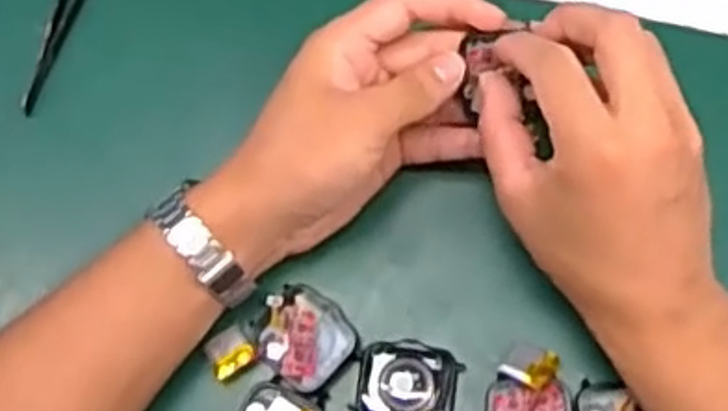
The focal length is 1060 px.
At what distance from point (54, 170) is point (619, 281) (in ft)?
0.90

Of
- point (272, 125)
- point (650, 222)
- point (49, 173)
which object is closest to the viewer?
point (650, 222)

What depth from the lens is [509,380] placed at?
46.7cm

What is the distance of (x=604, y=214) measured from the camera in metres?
0.40

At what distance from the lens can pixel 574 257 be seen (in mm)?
417

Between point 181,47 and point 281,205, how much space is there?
13.7 cm

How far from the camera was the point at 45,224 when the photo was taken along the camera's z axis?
0.51 meters

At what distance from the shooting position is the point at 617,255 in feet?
1.33

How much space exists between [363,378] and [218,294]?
7.6cm

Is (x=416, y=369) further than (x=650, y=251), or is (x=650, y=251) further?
(x=416, y=369)

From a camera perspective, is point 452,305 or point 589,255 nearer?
point 589,255

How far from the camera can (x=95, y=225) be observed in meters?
0.52

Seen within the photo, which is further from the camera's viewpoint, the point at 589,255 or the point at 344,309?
the point at 344,309

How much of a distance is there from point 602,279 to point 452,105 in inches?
4.39

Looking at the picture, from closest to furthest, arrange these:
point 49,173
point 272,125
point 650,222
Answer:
point 650,222 < point 272,125 < point 49,173

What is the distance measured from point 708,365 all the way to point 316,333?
170 mm

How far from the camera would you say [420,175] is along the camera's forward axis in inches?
19.92

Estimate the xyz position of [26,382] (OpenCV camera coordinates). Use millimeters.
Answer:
(-134, 70, 431)

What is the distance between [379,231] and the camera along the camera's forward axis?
50.0 centimetres

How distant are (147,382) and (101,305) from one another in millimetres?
38

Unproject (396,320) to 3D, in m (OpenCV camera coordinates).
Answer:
(0.015, 0.052, 0.486)

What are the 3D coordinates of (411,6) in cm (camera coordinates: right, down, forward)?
(2.0, -8.5, 45.2)

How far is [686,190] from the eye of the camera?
0.41 metres
